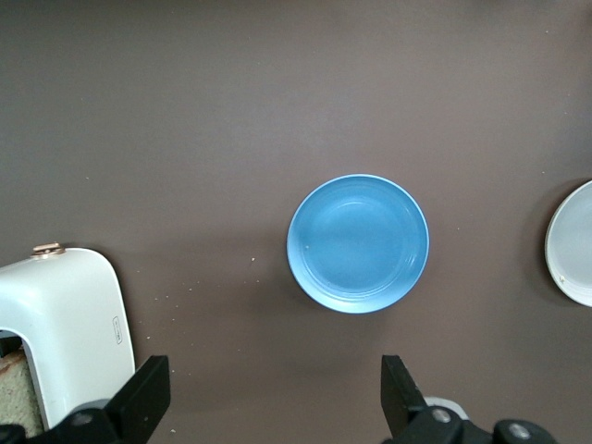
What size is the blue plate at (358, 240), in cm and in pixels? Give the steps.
True size ≈ 19.8 cm
Edge pixels: (287, 244), (428, 244)
Size in pixels = 428 - 287 = 141 px
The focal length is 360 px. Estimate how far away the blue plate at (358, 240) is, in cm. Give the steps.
Distance = focal length × true size / size in pixels = 360 × 19.8 / 141 = 50.6 cm
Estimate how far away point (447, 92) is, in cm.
49.6
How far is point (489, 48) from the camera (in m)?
0.49
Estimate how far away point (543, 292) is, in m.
0.54
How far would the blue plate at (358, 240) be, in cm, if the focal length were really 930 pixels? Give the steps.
Distance = focal length × true size / size in pixels = 930 × 19.8 / 141 = 130.6 cm
